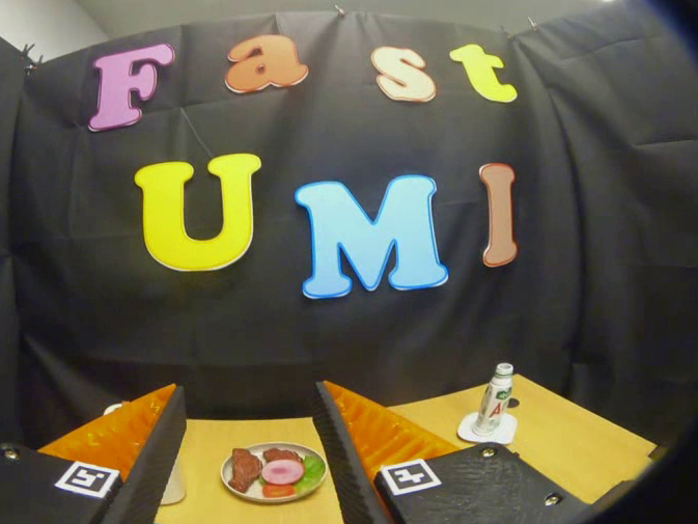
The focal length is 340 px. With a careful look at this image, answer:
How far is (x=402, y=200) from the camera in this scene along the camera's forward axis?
34.47 inches

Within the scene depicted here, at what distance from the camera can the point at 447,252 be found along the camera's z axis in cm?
90.5

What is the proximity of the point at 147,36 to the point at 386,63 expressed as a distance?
0.808 m

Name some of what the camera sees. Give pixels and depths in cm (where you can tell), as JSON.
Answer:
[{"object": "white cup", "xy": [173, 484]}, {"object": "small bottle", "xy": [496, 401], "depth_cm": 66.1}, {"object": "wooden table", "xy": [556, 448]}]

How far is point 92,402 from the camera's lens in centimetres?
73.1

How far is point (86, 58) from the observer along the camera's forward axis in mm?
711

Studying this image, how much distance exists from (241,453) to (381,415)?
61.0 cm

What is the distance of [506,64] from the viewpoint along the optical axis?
95.8 centimetres

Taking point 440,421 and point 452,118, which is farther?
point 452,118

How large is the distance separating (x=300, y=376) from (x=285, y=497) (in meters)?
0.404

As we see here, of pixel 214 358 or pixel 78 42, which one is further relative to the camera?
pixel 78 42

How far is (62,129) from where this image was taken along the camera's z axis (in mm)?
708

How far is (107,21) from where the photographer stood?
1606 mm

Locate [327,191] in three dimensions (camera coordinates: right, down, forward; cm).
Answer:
(-5.0, -20.3, 84.1)

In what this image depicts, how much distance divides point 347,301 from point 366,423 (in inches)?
29.13

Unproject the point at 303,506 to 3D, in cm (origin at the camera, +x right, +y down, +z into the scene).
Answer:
(-3.7, 49.8, 45.3)

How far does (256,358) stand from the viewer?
81.1 cm
